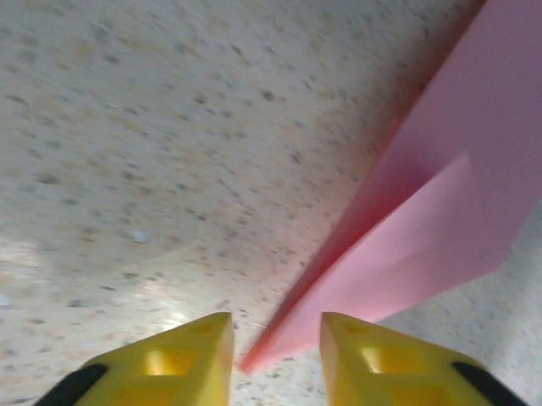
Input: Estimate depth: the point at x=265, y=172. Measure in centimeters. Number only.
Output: 12
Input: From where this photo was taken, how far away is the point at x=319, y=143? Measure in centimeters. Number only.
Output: 12
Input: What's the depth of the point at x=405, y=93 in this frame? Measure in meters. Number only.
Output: 0.14
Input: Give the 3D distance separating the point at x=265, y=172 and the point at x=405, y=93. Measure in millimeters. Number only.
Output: 68
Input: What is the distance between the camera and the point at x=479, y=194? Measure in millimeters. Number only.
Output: 165
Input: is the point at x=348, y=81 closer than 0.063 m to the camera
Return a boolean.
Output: false
